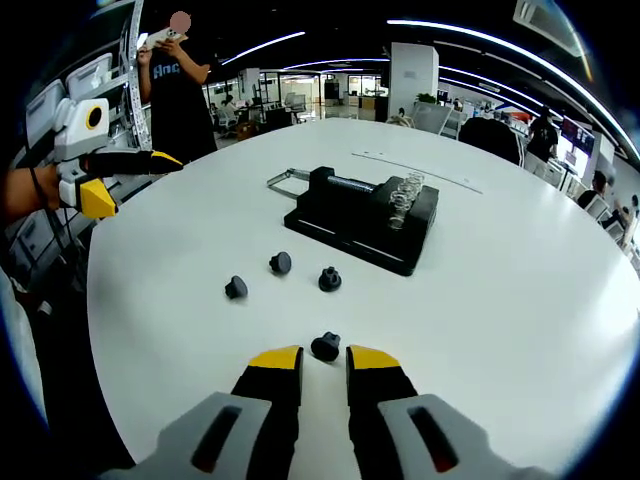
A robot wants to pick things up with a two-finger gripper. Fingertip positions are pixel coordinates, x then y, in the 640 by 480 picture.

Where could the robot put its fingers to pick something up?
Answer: [[266, 281], [297, 250]]

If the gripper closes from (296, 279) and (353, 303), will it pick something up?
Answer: No

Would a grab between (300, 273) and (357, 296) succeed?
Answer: Yes

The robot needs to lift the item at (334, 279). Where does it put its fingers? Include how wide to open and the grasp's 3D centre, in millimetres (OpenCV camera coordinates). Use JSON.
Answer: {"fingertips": [[324, 267], [338, 298]], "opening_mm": 35, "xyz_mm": [6, 30, 173]}

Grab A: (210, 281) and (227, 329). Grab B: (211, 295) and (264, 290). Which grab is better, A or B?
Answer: B

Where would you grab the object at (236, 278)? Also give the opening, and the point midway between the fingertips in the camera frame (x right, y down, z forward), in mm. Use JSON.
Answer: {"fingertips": [[221, 318], [251, 265]], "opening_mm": 60, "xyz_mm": [-74, 37, 167]}

